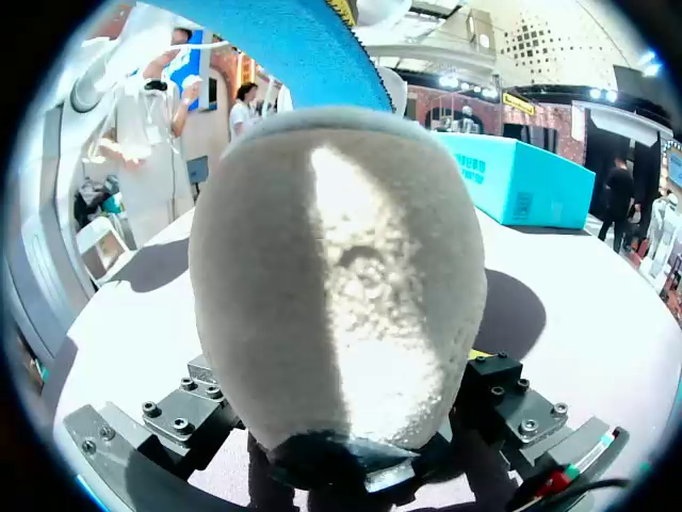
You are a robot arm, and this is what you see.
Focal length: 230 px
> Which is closer to where the photo was taken from, point column 519, row 248 or point column 213, row 127?
point column 519, row 248
> I need to know which is nearer the camera, point column 507, row 291 or point column 409, row 78.
point column 507, row 291
> Along the viewing direction, how far away is point column 206, row 104, in feet?
7.4
> Say the depth of point column 444, row 97. Use feet.
12.0
